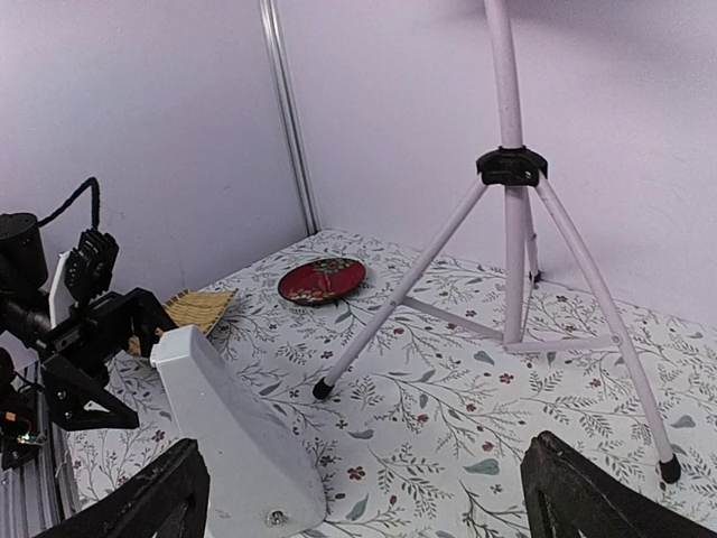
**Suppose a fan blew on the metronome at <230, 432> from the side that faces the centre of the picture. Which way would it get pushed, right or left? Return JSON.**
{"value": "left"}

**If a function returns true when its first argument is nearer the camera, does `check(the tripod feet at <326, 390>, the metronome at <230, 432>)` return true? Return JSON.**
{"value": "no"}

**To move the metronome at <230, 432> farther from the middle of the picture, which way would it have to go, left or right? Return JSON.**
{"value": "left"}

